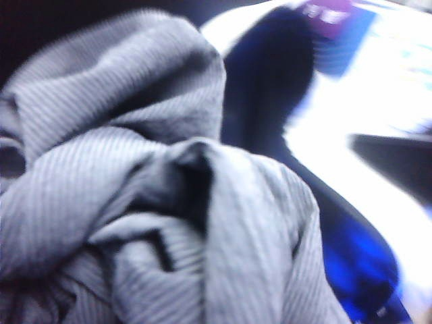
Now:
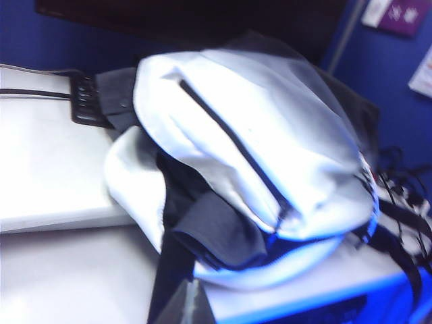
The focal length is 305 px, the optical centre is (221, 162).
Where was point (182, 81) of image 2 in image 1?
out of view
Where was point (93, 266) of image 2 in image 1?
out of view
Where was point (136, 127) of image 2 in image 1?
out of view
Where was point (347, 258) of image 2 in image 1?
out of view
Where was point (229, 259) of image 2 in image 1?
out of view
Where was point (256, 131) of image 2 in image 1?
out of view
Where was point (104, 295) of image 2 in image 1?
out of view
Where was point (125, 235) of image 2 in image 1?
out of view
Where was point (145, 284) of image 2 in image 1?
out of view
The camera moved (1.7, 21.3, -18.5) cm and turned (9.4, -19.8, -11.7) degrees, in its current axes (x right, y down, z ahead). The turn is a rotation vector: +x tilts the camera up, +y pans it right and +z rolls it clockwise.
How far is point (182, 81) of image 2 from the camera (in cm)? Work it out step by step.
Same point in image 1: out of view, so can't triangulate
Estimated depth ~ 33.5 cm
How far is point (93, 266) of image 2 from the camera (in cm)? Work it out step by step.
Same point in image 1: out of view, so can't triangulate
Estimated depth ~ 33.8 cm
